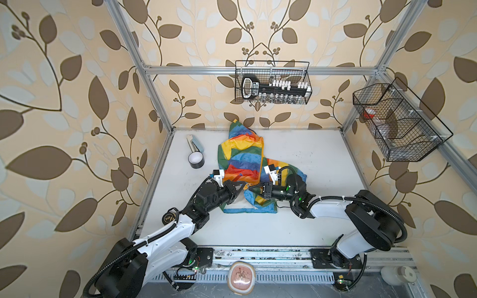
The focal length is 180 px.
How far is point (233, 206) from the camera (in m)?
0.899
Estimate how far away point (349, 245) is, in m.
0.588
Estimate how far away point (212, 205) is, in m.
0.672
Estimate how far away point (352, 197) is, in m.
0.520
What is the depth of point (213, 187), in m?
0.636
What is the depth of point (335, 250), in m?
0.661
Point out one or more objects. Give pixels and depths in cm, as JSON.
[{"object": "black tape roll", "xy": [196, 159], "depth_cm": 107.7}]
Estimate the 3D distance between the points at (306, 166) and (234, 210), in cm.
47.7
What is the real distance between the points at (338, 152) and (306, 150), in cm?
19.7
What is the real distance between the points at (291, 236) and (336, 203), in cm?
36.5
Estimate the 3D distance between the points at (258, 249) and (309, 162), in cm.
55.3
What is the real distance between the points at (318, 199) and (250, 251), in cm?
38.8
